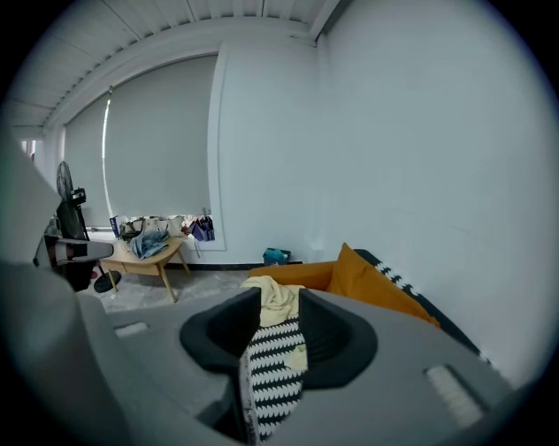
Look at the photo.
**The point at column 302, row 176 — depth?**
around 48.2 inches

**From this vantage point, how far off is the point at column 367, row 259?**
around 25.0 inches

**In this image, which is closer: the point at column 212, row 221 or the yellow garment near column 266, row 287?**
the yellow garment near column 266, row 287

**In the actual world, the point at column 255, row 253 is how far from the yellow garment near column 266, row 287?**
around 32.8 inches

